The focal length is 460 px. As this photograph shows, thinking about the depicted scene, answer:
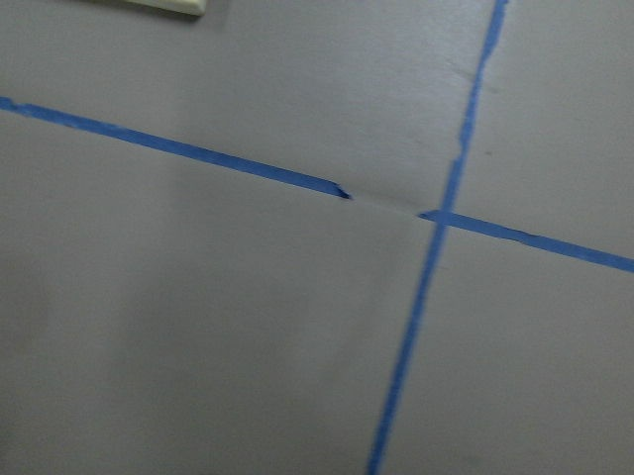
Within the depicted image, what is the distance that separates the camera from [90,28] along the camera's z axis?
0.355 metres

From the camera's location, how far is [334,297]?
34.5 centimetres

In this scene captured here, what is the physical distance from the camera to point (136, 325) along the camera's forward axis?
0.342 meters

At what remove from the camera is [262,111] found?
0.352 m

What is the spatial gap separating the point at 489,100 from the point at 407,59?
0.071m

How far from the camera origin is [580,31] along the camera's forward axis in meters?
0.360

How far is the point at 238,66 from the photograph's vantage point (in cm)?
35.4

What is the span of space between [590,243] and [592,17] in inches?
7.10

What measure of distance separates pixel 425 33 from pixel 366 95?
0.226ft

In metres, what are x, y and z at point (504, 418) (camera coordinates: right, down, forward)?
(0.139, 0.136, 0.341)

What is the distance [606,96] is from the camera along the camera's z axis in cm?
35.7

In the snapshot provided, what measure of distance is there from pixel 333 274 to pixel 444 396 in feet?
0.402

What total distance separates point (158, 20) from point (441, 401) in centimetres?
36.3

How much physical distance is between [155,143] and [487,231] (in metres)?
0.262

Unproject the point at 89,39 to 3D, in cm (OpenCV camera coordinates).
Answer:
(-17.7, -15.3, 35.4)

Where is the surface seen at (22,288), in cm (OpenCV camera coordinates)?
(-22.2, 3.9, 34.2)

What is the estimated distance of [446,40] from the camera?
358mm

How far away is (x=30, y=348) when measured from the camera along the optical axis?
1.115 feet
